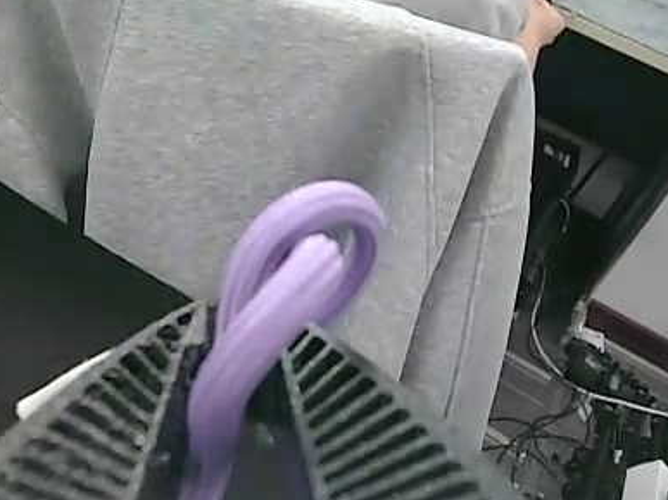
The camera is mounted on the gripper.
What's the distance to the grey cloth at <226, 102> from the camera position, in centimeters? 55
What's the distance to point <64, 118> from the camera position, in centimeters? 59
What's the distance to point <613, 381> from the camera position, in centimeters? 175
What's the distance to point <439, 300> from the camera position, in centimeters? 62
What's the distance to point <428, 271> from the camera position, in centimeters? 59
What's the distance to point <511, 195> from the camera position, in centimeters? 58
